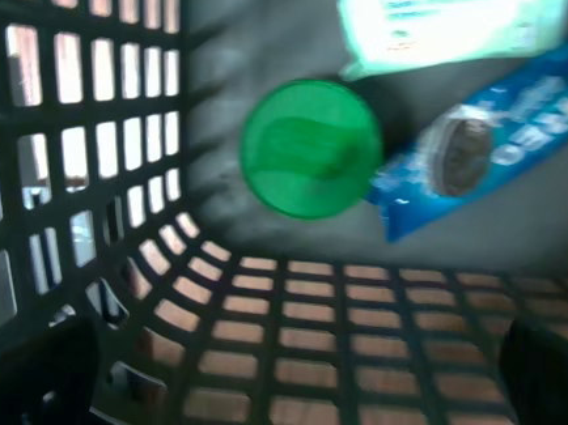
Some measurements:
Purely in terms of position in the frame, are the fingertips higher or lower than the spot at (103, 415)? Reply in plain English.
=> In the frame, the fingertips appear higher than the spot at (103, 415).
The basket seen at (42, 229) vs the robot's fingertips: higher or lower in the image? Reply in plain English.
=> In the image, the basket seen at (42, 229) appears higher than the robot's fingertips.
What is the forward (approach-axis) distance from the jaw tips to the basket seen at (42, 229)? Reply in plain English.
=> In the gripper's forward direction, the gap from the tips to the basket seen at (42, 229) measures 0.065 m.
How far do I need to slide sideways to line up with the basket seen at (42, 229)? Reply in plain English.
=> The left/right gap between the gripper fingers and the basket seen at (42, 229) measures 0.095 m to the left.
